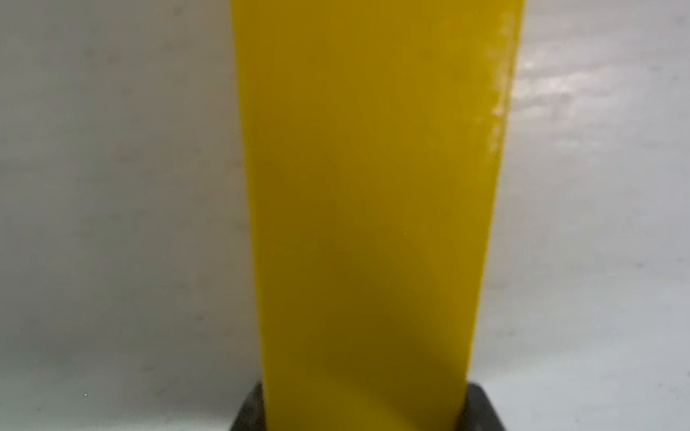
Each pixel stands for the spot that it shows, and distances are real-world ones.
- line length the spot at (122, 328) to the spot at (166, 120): 1.4 in
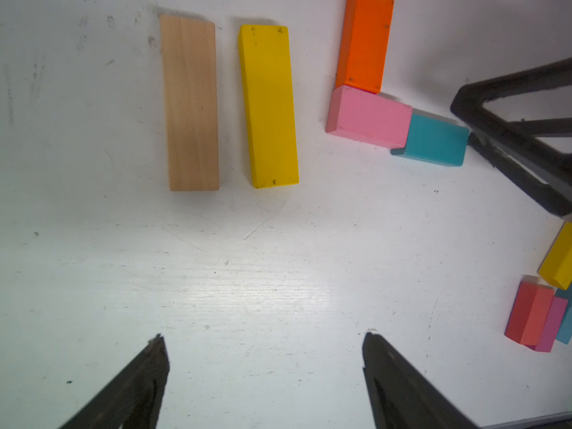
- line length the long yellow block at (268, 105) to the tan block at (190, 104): 1.8 in
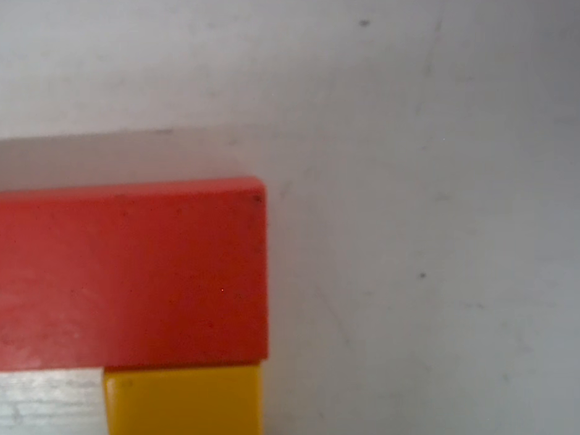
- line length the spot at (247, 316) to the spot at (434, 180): 1.7 in
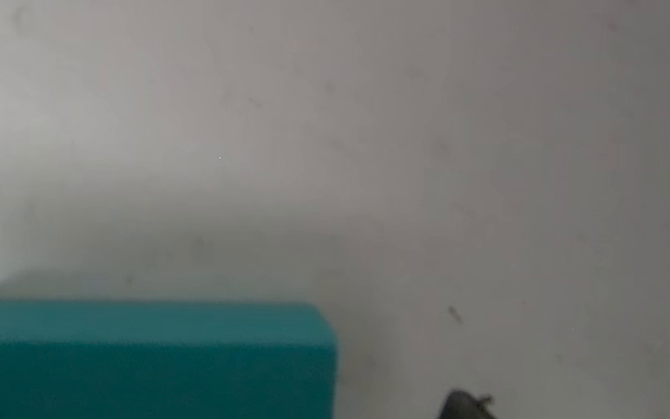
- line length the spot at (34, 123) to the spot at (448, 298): 3.2 in
